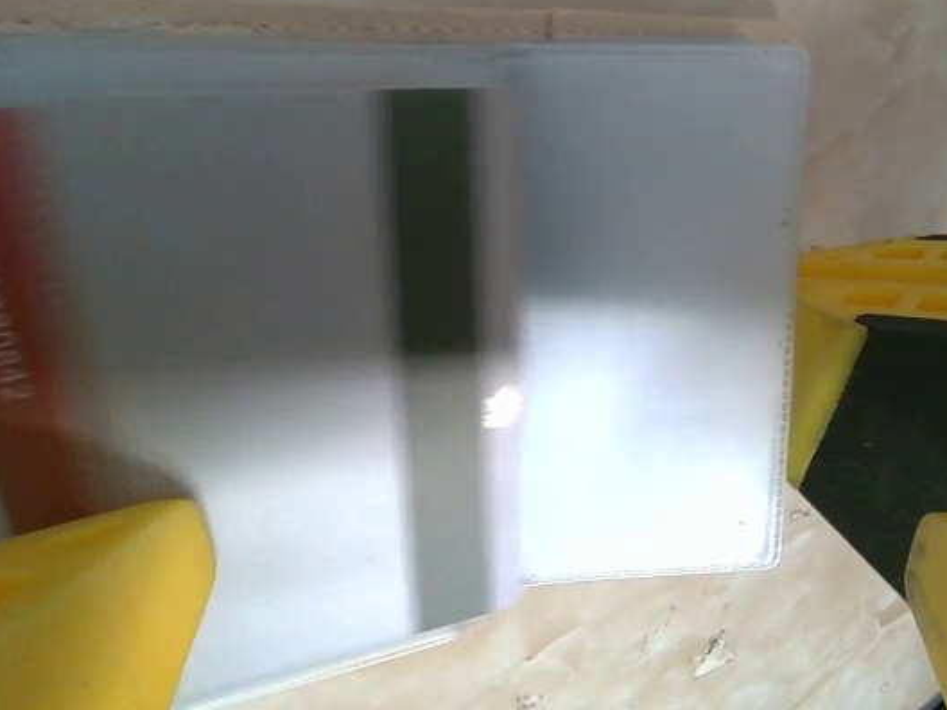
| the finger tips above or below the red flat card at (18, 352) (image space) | below |
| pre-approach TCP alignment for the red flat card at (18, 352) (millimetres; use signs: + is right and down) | [-63, -30] |
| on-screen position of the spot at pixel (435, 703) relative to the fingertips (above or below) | below |
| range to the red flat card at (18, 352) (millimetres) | 80 |
